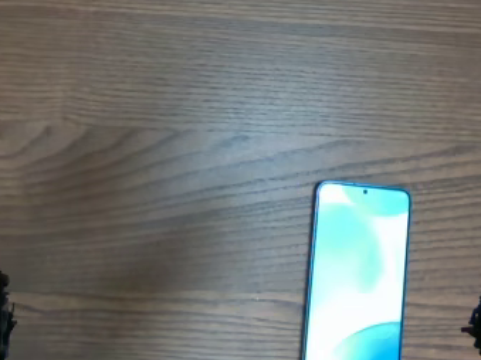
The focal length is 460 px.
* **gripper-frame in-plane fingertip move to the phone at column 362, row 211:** 10 cm right and 13 cm down
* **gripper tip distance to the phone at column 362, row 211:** 28 cm
